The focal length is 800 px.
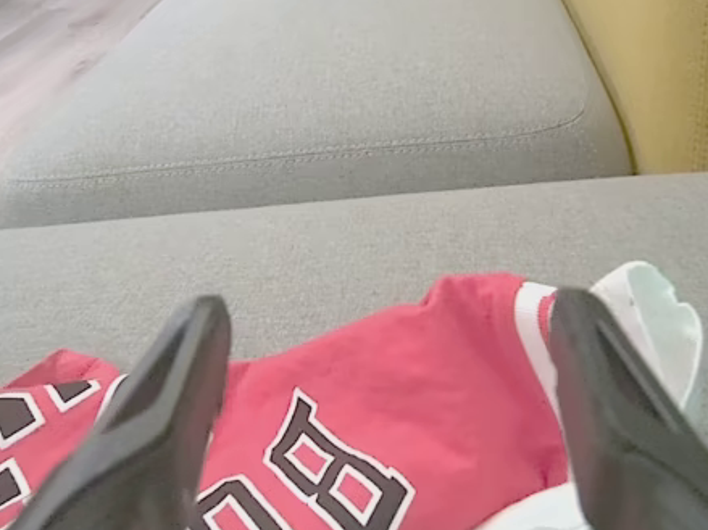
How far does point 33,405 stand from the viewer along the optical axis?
286 millimetres

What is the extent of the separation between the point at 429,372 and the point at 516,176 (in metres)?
0.41

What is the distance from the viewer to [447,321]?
252 mm

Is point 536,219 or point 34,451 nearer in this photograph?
point 34,451

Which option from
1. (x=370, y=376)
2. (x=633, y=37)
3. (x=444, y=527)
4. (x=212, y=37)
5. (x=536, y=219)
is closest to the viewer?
(x=444, y=527)

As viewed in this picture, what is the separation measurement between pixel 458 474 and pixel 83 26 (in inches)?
101.65

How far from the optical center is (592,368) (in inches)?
3.61

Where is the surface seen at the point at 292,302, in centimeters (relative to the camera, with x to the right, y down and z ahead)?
(-2.9, 1.7, 37.5)

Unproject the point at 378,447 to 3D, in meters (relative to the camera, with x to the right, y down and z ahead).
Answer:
(0.008, 0.055, 0.242)

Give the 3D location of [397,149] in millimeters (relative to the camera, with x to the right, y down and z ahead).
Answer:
(35, -93, 635)

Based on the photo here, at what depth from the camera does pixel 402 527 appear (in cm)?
22.3

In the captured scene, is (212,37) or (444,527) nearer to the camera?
(444,527)

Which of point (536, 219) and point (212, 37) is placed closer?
point (536, 219)

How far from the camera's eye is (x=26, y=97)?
198.3 centimetres

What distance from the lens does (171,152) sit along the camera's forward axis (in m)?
0.67

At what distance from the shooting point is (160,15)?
3.304 feet

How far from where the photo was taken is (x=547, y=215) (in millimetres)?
424

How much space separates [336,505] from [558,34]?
65.9cm

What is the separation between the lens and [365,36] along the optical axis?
2.499 feet

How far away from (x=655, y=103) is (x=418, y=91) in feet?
0.63

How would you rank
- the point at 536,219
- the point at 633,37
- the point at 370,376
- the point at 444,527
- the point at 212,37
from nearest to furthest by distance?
the point at 444,527 → the point at 370,376 → the point at 536,219 → the point at 633,37 → the point at 212,37

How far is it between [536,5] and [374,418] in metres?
0.70

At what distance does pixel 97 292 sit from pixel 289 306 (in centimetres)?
11.2
